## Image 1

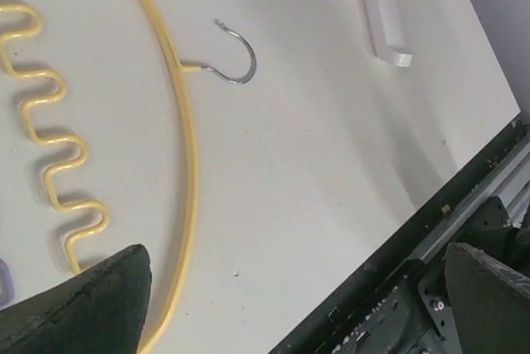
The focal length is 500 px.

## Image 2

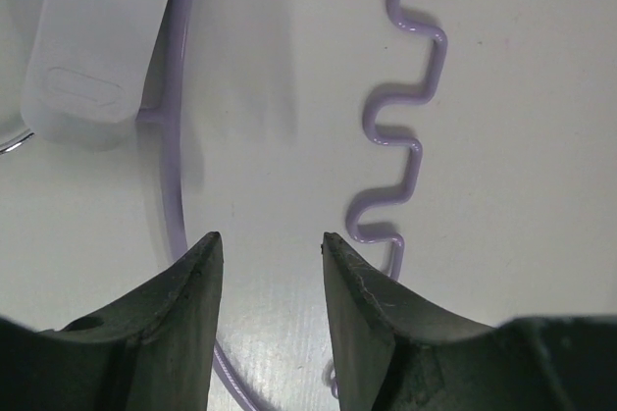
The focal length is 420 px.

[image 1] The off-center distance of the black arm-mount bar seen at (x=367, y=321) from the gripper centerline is 2.5 in right.
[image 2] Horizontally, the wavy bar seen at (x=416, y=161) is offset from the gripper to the right.
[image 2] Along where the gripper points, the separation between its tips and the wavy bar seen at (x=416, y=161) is 2.2 in.
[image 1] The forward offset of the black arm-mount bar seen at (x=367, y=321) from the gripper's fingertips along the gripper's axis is 5.1 in.
